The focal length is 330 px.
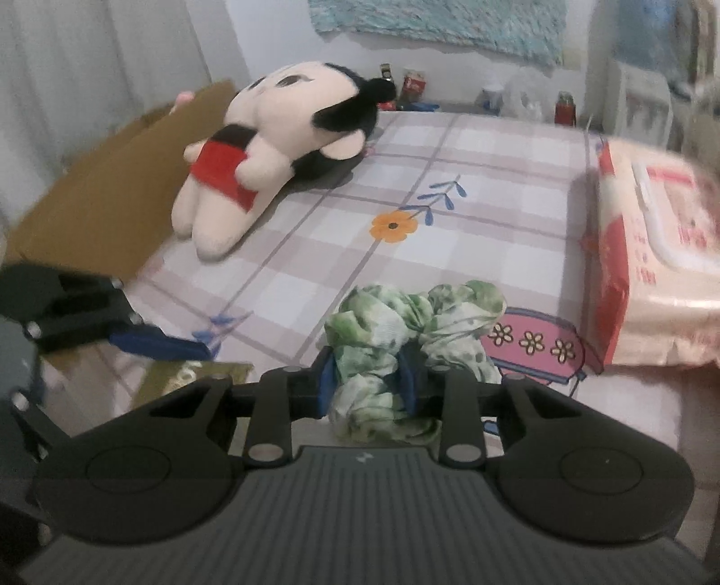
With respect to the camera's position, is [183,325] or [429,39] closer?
[183,325]

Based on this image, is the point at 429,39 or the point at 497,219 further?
the point at 429,39

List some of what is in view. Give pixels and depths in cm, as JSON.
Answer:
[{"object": "table", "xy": [525, 255], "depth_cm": 21.4}, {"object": "cardboard box", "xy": [103, 202], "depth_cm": 23.4}, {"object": "green-and-white scrunchie", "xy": [405, 333], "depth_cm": 12.0}, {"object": "checked tablecloth", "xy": [450, 180], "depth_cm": 28.2}]

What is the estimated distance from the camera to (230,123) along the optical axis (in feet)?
0.848

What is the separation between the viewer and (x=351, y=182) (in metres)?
0.307

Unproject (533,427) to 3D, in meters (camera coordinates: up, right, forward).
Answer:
(-0.030, 0.036, 0.063)

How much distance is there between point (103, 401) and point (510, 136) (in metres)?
0.463

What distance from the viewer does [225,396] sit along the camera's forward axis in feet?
0.262

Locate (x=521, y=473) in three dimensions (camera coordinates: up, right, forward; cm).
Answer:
(-3.3, 2.8, 5.0)

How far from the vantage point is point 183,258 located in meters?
0.292

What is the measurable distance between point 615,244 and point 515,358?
0.085m

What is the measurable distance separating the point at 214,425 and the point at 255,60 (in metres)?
1.633

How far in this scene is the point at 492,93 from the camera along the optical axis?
1280 mm

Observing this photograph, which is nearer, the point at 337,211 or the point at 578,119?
the point at 337,211

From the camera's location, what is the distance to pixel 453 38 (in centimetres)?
117.9

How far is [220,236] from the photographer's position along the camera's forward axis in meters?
0.246

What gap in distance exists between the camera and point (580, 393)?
14.8 cm

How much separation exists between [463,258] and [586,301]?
0.293 feet
